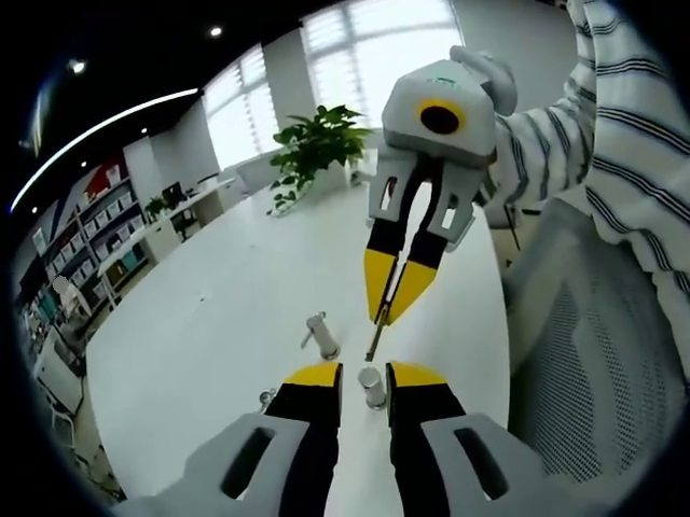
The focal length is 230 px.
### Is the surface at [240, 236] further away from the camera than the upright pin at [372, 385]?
Yes

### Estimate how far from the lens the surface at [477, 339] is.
Close to 253 millimeters.

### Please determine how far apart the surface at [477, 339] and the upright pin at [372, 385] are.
Around 158 millimeters.

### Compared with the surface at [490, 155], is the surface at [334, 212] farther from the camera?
Yes

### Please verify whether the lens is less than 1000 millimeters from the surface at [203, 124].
No

